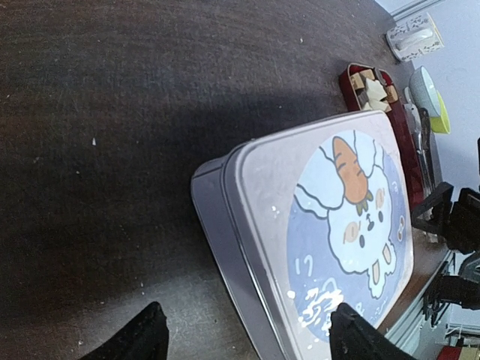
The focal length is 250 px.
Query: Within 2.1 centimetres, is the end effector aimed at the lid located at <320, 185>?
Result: No.
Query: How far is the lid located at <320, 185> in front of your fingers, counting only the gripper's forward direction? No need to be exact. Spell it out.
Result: Eight centimetres.
